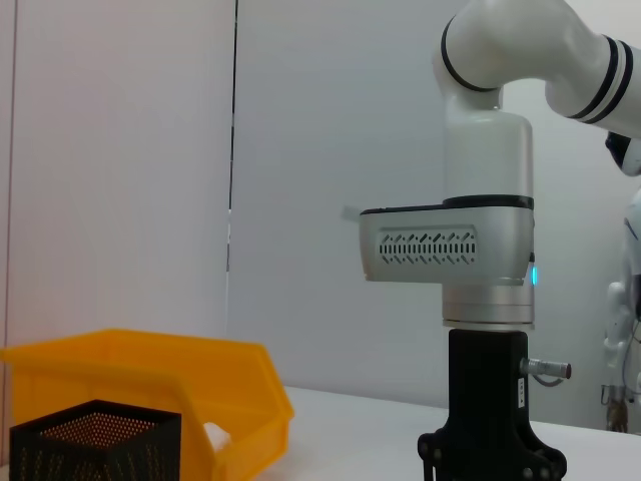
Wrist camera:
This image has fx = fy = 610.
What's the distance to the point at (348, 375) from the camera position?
It's about 89.1cm away.
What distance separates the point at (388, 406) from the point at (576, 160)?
Around 184.7cm, point to point.
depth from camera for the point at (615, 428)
About 207.7cm.
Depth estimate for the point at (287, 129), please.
Looks like 91.8cm.
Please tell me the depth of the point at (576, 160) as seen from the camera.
About 234.3cm from the camera.
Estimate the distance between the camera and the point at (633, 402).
Its depth is about 208.2cm.
